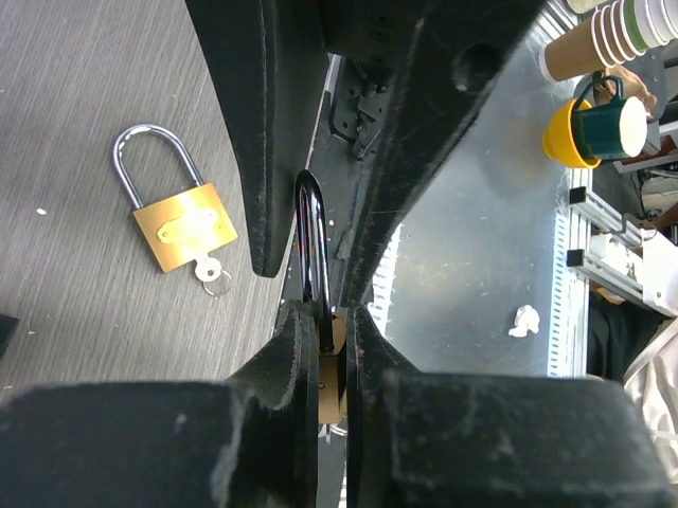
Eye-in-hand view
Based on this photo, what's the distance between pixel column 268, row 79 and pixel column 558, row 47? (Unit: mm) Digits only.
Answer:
754
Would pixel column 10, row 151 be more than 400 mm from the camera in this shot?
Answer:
Nope.
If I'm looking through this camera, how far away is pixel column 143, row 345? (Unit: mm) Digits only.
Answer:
307
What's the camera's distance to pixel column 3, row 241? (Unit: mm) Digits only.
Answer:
264
